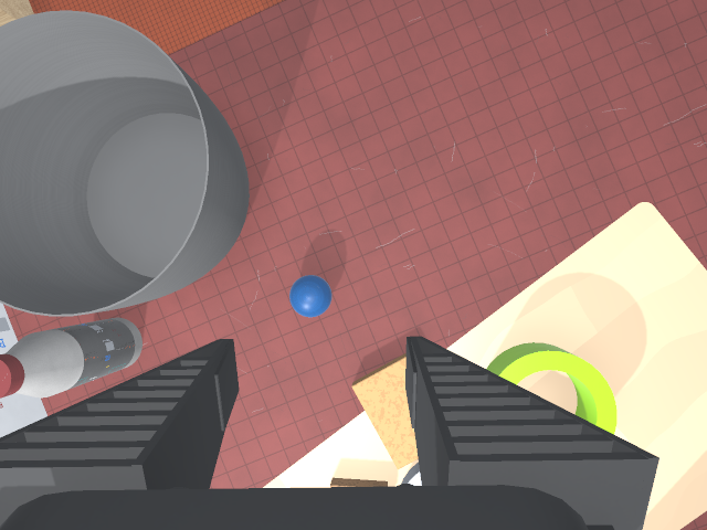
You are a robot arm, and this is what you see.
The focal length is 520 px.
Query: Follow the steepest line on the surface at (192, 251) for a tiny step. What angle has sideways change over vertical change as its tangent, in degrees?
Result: 1 degree
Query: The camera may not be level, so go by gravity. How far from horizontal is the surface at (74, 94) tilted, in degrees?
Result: 82 degrees
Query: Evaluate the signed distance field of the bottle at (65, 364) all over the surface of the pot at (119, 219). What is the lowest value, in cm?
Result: 2.8 cm
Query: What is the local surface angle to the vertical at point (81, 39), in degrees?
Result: 1 degree
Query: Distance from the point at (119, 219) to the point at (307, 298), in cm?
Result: 21.3 cm
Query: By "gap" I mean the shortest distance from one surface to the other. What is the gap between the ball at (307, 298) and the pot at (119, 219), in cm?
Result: 6.6 cm
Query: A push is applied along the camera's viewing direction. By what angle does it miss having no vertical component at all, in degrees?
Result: 85 degrees
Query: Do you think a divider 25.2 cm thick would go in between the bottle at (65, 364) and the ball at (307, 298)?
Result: No
